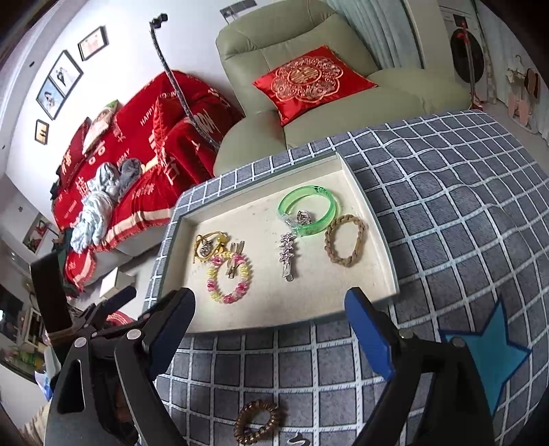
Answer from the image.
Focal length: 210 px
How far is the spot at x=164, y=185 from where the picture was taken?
0.905 m
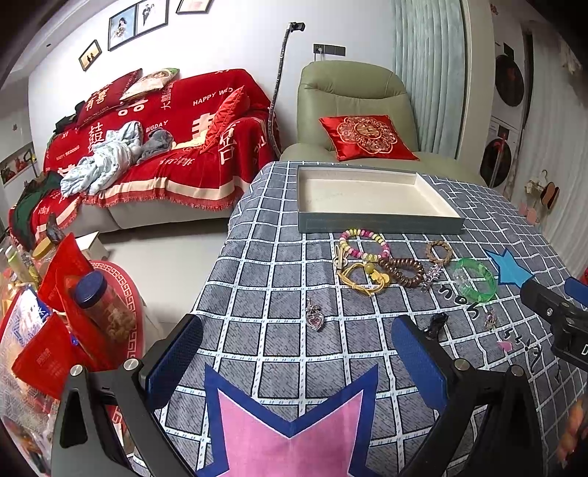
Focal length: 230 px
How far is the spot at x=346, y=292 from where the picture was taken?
0.246 m
